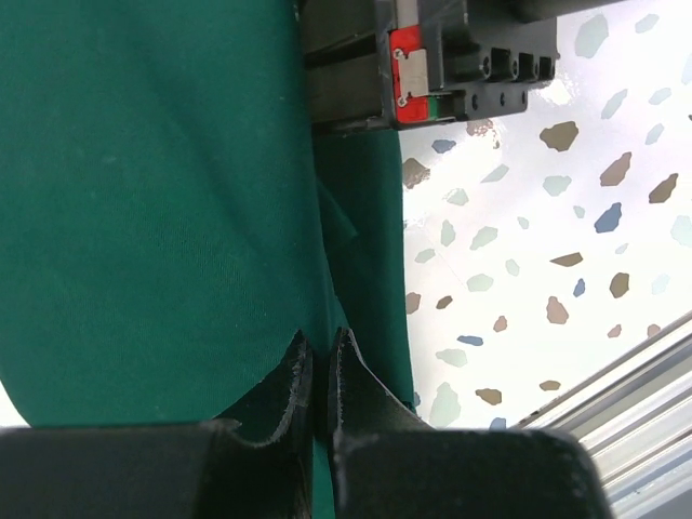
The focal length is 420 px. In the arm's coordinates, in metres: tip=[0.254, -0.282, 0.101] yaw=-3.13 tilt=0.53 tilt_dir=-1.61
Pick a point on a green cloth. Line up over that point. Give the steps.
Green cloth: pixel (167, 265)
Going straight down, the gripper lands at: (331, 274)
Gap right in the image ≈ -0.074 m
Gap up in the image ≈ 0.009 m
Image right, in the arm's axes = (cos(yaw), sin(yaw)) = (cos(-3.13), sin(-3.13)) = (-1.000, -0.012)
Image up, in the arm's axes = (-sin(yaw), cos(yaw)) = (0.012, -1.000)
Move = gap right × image right + gap up × image up = -0.074 × (-1.000, -0.012) + 0.009 × (0.012, -1.000) = (0.074, -0.008) m
New position = tip + move = (0.254, -0.282) + (0.074, -0.008) = (0.328, -0.290) m
Length of the move = √(0.074² + (-0.008)²) = 0.074 m
Lined up before moving (within 0.02 m)? 0.074 ≥ 0.02, so no
